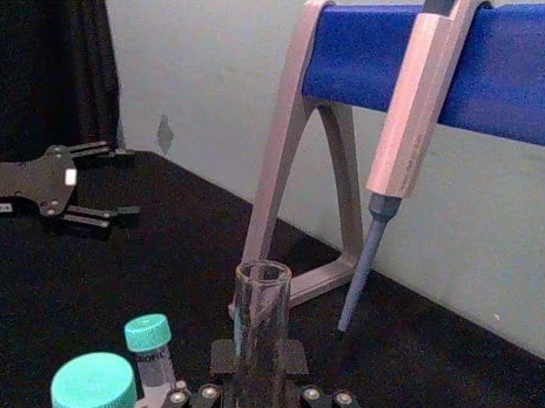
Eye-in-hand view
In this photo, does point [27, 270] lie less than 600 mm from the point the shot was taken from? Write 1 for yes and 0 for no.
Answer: 1
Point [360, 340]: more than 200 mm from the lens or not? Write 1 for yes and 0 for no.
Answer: 1
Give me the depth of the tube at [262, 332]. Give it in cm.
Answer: 13.9 cm
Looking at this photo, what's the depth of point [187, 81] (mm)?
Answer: 740 mm
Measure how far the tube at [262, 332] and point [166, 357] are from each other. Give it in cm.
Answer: 10.4 cm
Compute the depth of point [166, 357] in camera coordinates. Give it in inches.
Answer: 8.8 in
